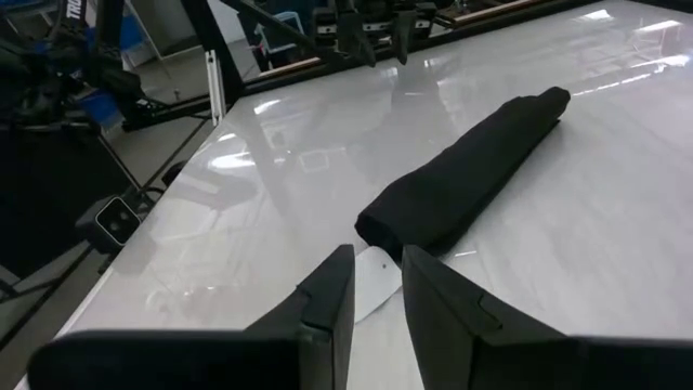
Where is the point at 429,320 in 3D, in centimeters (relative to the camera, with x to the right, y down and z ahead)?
(1.9, 2.9, 8.1)

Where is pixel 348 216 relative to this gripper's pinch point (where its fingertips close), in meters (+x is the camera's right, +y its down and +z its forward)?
(-0.010, -0.001, 0.208)

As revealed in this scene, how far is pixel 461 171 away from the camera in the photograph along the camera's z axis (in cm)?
28.0

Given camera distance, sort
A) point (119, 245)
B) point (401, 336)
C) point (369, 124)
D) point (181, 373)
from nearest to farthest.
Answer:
point (181, 373) → point (401, 336) → point (119, 245) → point (369, 124)

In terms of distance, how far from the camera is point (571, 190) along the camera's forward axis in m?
0.269

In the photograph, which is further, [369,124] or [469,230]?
[369,124]

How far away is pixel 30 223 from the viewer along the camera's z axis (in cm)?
171.3

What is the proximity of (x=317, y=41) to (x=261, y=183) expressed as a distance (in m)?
0.254

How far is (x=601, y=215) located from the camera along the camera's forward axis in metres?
0.242

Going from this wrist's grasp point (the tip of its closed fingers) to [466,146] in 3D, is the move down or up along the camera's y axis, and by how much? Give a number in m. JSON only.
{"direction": "up", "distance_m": 0.062}

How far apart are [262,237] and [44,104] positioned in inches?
21.50

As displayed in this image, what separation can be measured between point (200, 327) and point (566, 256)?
256 mm

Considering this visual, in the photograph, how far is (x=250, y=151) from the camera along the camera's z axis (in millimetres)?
496

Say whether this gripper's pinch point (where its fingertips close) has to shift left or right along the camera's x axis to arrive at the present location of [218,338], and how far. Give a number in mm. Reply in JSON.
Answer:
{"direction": "left", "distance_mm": 23}

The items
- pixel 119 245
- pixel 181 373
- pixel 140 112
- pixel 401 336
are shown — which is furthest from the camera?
pixel 140 112

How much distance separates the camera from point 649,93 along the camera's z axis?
0.347 m

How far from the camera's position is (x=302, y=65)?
742 millimetres

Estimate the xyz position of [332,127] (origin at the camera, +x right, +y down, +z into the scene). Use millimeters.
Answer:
(-21, -97, 489)

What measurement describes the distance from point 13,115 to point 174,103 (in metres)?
0.264

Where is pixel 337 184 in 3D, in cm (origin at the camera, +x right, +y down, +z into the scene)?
(-1.1, -1.3, 36.5)

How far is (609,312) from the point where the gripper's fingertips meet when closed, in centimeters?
15.8

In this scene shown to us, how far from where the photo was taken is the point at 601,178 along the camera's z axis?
0.889 ft

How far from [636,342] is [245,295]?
0.267 meters

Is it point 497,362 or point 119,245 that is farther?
point 119,245

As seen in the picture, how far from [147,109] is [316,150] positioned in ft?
1.666

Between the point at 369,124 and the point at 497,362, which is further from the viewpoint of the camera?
the point at 369,124

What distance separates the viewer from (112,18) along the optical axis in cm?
66.7
